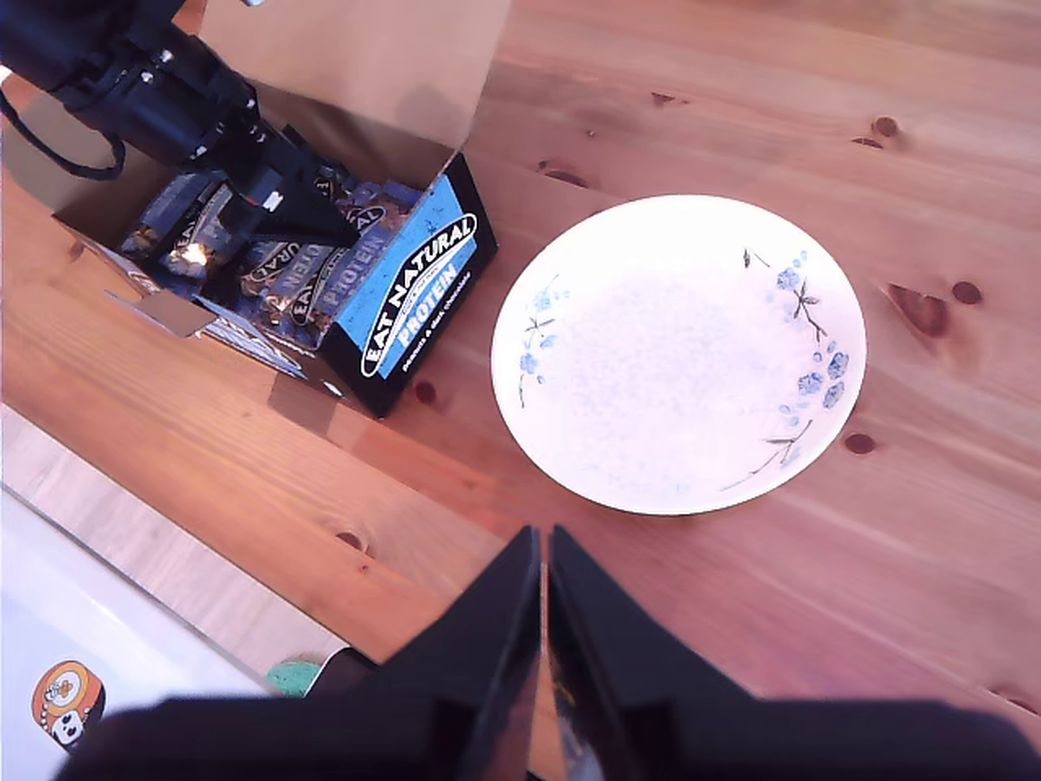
What's the flowered plate's width? (Unit: cm)
19.1
If you stretched a string from the flowered plate located at [680, 345] straight to the carton box located at [378, 82], how long would it be? (Unit: cm)
23.5
